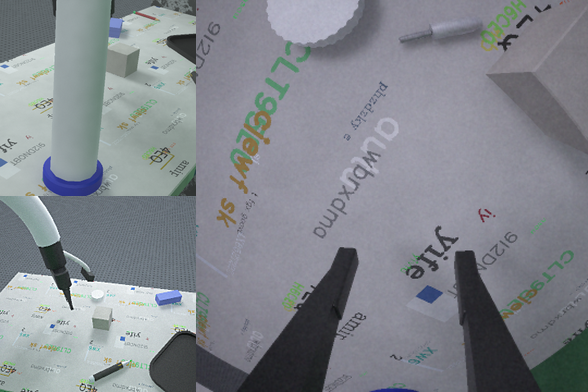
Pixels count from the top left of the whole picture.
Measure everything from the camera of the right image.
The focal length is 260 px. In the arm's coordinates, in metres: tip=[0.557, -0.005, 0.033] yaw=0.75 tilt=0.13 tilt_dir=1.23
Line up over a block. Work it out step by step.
Block: pixel (575, 75)
Where the gripper would land: (402, 206)
Gap right in the picture ≈ 0.070 m
Gap up in the picture ≈ 0.084 m
Picture right, in the arm's axes = (cos(yaw), sin(yaw)) = (cos(0.75), sin(0.75)) = (0.732, 0.682)
Picture up, in the arm's axes = (-sin(yaw), cos(yaw)) = (-0.682, 0.732)
Move = gap right × picture right + gap up × picture up = 0.070 × (0.732, 0.682) + 0.084 × (-0.682, 0.732) = (-0.006, 0.109) m
Target = tip + move = (0.557, -0.005) + (-0.006, 0.109) = (0.551, 0.104) m
Length of the move = √((-0.006)² + 0.109²) = 0.109 m
Already lined up (within 0.02 m)? 0.109 ≥ 0.02, so no
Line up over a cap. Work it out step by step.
Cap: pixel (314, 20)
Where the gripper would land: (402, 206)
Gap right in the picture ≈ -0.043 m
Gap up in the picture ≈ 0.111 m
Picture right, in the arm's axes = (cos(yaw), sin(yaw)) = (cos(0.75), sin(0.75)) = (0.732, 0.682)
Picture up, in the arm's axes = (-sin(yaw), cos(yaw)) = (-0.682, 0.732)
Move = gap right × picture right + gap up × picture up = -0.043 × (0.732, 0.682) + 0.111 × (-0.682, 0.732) = (-0.107, 0.052) m
Target = tip + move = (0.557, -0.005) + (-0.107, 0.052) = (0.450, 0.047) m
Length of the move = √((-0.107)² + 0.052²) = 0.119 m
Already lined up (within 0.02 m)? 0.119 ≥ 0.02, so no
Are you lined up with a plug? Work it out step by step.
Plug: pixel (445, 28)
Where the gripper would land: (402, 206)
Gap right in the picture ≈ 0.024 m
Gap up in the picture ≈ 0.105 m
Picture right, in the arm's axes = (cos(yaw), sin(yaw)) = (cos(0.75), sin(0.75)) = (0.732, 0.682)
Picture up, in the arm's axes = (-sin(yaw), cos(yaw)) = (-0.682, 0.732)
Move = gap right × picture right + gap up × picture up = 0.024 × (0.732, 0.682) + 0.105 × (-0.682, 0.732) = (-0.054, 0.093) m
Target = tip + move = (0.557, -0.005) + (-0.054, 0.093) = (0.503, 0.088) m
Length of the move = √((-0.054)² + 0.093²) = 0.108 m
Lined up (within 0.02 m)? 0.108 ≥ 0.02, so no
